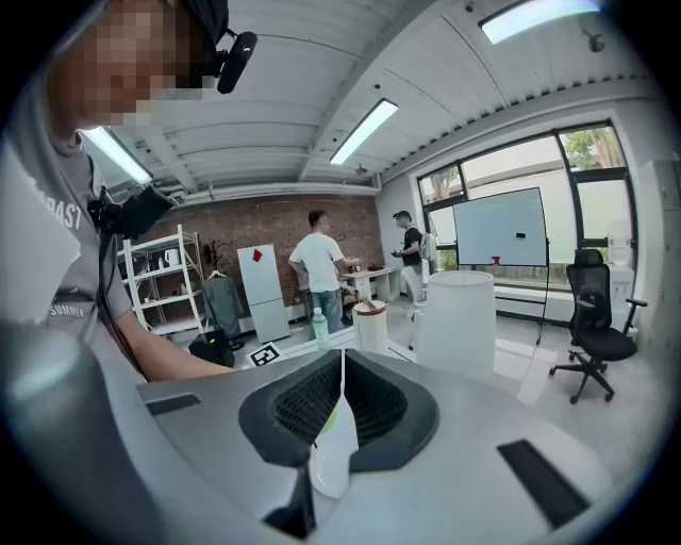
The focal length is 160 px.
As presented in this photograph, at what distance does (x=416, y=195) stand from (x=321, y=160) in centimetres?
195.3

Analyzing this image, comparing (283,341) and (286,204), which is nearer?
(283,341)

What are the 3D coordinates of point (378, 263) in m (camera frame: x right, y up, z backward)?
(0.900, 0.207, -3.931)

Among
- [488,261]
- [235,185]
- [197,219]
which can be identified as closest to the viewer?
[488,261]

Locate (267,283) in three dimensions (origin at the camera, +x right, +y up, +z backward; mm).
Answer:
(-1104, -176, -2258)

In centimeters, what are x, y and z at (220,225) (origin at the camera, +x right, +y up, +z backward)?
(-212.5, 81.9, -237.4)

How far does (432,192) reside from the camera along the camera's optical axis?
2.762 meters

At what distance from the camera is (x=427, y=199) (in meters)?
2.904

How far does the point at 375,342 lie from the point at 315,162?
296.6cm

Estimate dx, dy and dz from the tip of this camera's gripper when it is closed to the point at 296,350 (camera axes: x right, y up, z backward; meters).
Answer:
(-0.217, -0.334, -0.621)

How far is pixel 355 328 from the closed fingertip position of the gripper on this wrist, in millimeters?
556

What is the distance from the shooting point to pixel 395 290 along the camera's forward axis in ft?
11.811

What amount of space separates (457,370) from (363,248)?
3.600 metres

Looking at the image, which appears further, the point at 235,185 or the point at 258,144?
the point at 235,185

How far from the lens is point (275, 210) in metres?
2.802

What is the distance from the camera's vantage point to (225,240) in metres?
2.429

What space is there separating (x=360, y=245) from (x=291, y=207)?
1723 millimetres

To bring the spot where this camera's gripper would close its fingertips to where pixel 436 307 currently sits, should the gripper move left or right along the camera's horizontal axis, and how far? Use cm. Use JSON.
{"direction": "right", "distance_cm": 16.1}

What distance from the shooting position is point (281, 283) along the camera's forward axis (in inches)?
115.17

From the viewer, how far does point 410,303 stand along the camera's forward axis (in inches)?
124.50

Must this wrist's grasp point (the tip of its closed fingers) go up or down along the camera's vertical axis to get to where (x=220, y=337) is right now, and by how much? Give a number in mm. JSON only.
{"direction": "down", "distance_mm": 777}

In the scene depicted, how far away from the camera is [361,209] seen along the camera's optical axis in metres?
3.654

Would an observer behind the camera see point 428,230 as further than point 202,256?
Yes

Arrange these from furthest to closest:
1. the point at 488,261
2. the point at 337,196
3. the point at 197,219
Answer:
the point at 337,196
the point at 197,219
the point at 488,261

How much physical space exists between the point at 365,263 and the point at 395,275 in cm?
74.4

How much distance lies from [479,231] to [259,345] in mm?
3602

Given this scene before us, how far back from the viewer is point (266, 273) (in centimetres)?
224.6
